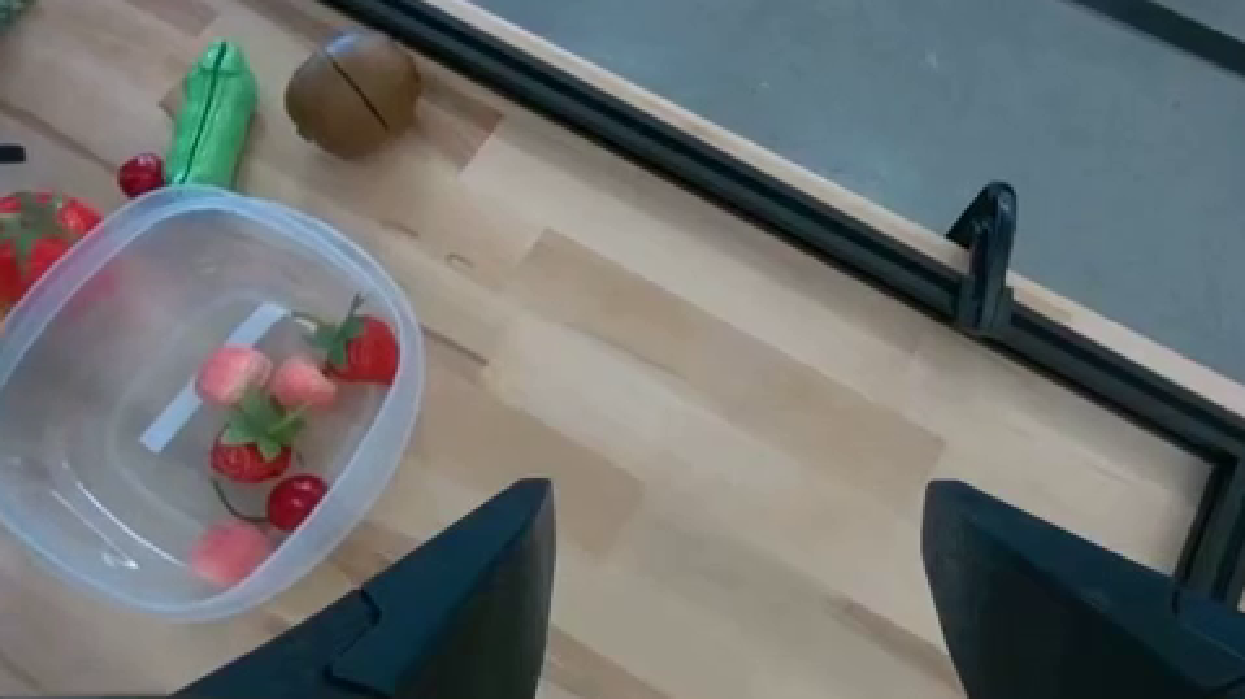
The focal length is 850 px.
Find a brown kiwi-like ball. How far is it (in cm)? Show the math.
Location: (354, 87)
Endpoints: (300, 133), (410, 55)
Span in pixels = sqrt((410 - 300)^2 + (133 - 55)^2) = 135 px
Physical span ≈ 6.6 cm
Depth = focal length * physical span / span in pixels = 850 * 6.6 / 135 = 41.6 cm
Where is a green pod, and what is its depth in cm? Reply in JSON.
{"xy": [222, 89], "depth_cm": 41.7}
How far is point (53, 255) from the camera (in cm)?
37.4
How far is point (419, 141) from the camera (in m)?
0.438
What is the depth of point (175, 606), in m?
0.327
